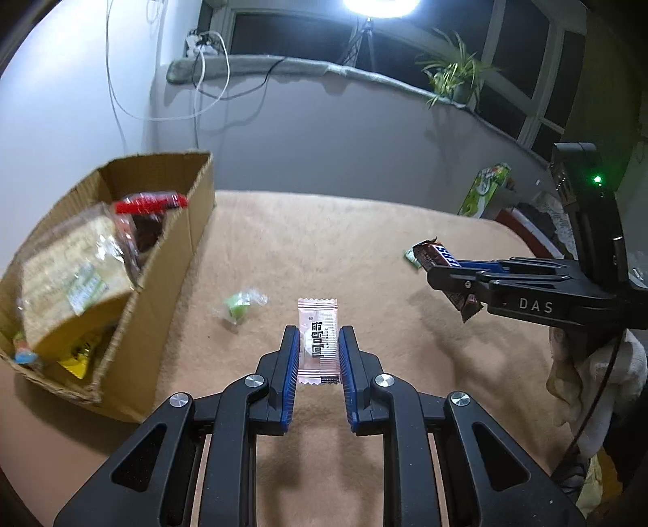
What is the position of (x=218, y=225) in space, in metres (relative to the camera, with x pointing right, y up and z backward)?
(-0.106, 0.046, -0.245)

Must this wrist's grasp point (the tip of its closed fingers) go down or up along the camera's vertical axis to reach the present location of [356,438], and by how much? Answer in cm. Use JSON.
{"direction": "down", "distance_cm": 7.1}

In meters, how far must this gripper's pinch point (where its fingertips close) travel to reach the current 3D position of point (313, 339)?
0.02

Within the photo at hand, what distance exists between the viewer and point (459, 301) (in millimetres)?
169

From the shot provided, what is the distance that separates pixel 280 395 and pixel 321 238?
0.20m

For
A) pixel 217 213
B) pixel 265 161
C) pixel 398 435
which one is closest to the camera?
pixel 398 435

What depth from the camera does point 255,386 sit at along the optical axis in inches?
2.91

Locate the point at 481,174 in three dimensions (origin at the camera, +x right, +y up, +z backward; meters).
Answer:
(0.618, 0.360, -0.751)

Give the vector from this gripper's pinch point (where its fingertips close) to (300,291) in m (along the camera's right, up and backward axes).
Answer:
(-0.015, 0.016, -0.076)

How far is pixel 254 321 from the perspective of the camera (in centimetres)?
17.8

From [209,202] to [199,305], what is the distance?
4.73 inches

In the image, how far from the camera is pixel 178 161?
9.01 inches

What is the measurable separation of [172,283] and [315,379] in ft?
0.40

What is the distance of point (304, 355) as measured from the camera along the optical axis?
0.349 ft

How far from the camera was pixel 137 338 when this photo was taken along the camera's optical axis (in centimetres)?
10.0

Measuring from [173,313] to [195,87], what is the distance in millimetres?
618

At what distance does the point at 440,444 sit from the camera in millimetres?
59

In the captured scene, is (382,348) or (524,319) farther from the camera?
(382,348)

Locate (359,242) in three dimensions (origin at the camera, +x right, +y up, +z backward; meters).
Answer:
(0.043, 0.029, -0.267)

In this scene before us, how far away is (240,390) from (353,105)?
710 millimetres

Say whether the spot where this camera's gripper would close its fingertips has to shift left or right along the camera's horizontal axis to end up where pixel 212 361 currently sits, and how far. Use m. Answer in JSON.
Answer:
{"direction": "left", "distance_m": 0.071}

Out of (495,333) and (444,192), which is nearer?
(495,333)

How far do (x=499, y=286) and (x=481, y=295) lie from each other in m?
0.03

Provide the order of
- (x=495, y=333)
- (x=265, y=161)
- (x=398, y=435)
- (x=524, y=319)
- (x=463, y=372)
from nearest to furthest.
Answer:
(x=398, y=435)
(x=524, y=319)
(x=463, y=372)
(x=495, y=333)
(x=265, y=161)

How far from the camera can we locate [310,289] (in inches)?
8.29

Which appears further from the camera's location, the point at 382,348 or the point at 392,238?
the point at 392,238

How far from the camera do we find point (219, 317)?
17.4cm
